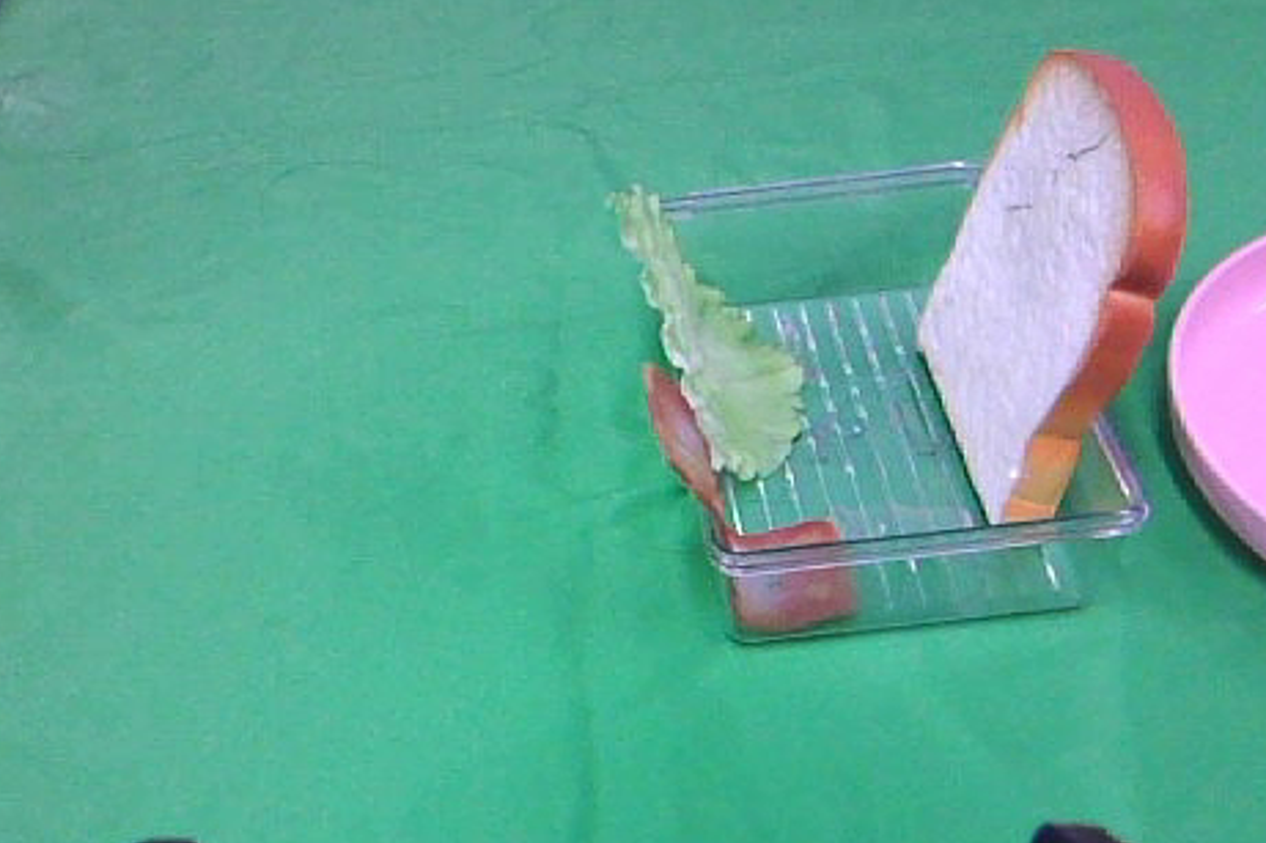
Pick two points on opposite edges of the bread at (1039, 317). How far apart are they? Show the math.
Actual size ~ 13.8 cm
Edges: (970, 476), (1142, 81)
Apparent size = sqrt((1142 - 970)**2 + (476 - 81)**2) = 431 px
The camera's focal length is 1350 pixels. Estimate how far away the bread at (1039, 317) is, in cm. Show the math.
Depth = focal length * actual size / apparent size = 1350 * 13.8 / 431 = 43.2 cm
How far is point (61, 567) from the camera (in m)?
0.484
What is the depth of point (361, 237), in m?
0.603
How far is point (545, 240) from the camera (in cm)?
59.6
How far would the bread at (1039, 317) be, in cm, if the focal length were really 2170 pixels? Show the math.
Depth = focal length * actual size / apparent size = 2170 * 13.8 / 431 = 69.5 cm
